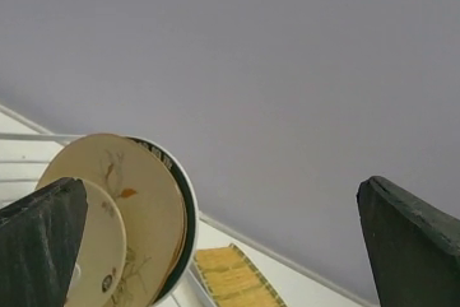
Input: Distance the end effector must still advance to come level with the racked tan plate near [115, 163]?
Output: 23 centimetres
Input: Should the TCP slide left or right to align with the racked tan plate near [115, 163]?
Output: left
